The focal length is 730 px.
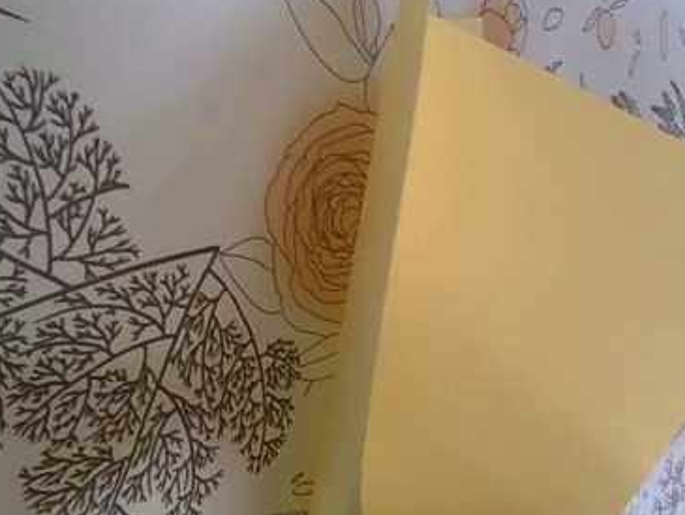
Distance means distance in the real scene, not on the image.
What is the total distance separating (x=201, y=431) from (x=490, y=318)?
0.052 meters

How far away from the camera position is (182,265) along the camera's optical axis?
10.8cm

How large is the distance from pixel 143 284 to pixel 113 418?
0.77 inches

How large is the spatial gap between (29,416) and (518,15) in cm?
12.5

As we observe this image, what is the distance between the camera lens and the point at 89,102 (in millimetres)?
95

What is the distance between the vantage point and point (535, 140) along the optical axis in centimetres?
12.4

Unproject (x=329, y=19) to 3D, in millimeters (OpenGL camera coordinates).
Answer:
(-2, 39, -122)

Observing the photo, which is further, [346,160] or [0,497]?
[346,160]

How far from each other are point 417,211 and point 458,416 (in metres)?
0.036

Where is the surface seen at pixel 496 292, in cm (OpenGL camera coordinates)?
(2.7, -0.6, -12.6)

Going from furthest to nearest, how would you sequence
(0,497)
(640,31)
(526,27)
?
1. (640,31)
2. (526,27)
3. (0,497)

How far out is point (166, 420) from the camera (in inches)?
4.32

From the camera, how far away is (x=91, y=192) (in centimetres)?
9.7

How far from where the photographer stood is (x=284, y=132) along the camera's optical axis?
11.8 centimetres

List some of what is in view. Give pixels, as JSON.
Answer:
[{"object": "half-folded pale-yellow paper sheet", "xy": [547, 292]}]

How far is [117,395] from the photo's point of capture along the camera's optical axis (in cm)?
10.4

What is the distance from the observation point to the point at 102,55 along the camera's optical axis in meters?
0.096

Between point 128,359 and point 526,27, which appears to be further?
point 526,27
